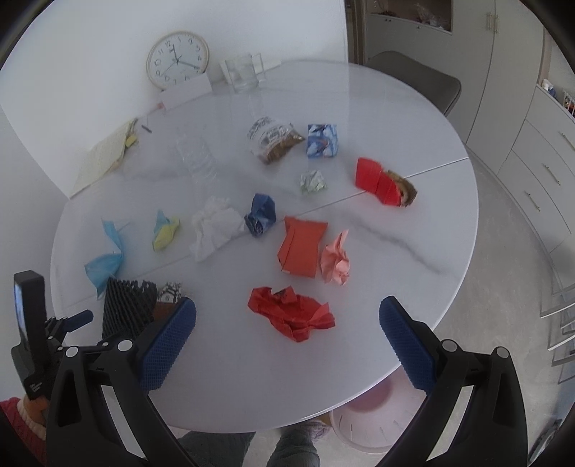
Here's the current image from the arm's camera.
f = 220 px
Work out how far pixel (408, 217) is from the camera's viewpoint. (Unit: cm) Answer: about 27.6 centimeters
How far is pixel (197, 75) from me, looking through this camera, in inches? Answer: about 24.1 inches
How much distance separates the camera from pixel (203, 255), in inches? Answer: about 11.2 inches
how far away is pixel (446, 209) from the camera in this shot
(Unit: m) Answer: about 0.272 meters
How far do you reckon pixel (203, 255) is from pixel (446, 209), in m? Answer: about 0.361 meters
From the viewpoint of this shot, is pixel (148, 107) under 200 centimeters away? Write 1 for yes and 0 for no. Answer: 1
